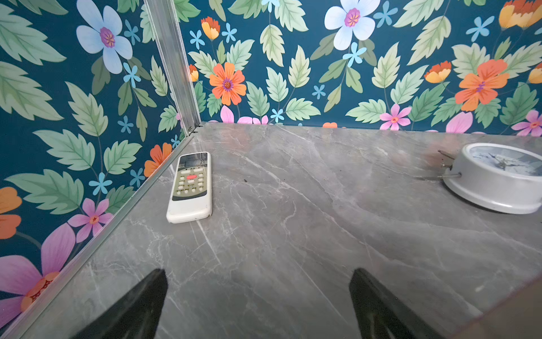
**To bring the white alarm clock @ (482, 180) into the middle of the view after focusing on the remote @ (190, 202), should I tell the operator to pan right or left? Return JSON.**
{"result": "right"}

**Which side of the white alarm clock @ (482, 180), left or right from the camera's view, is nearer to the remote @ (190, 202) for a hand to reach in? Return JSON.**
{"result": "left"}

